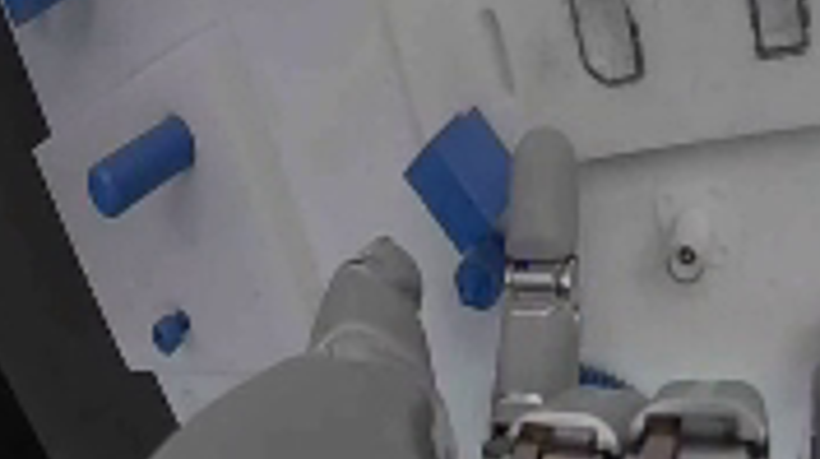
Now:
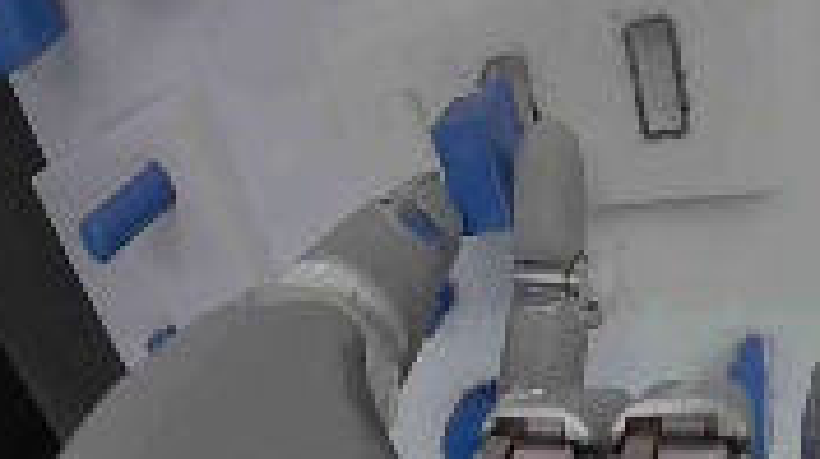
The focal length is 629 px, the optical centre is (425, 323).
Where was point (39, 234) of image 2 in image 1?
[35, 222]
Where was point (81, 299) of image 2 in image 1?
[78, 286]
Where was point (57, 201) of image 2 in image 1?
[60, 168]
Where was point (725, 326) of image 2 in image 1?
out of view
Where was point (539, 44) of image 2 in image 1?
out of view
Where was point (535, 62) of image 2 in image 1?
out of view
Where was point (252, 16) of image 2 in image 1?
out of view
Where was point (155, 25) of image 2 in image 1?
out of view
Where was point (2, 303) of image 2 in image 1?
out of view
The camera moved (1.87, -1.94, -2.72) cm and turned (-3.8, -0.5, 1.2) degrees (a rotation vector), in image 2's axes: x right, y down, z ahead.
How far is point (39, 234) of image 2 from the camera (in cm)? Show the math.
Same point in image 1: (35, 222)
Lens distortion: too large to triangulate
Depth ≈ 34.4 cm
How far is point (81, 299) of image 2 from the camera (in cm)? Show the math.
Same point in image 1: (78, 286)
Lens distortion: too large to triangulate
Depth ≈ 35.5 cm
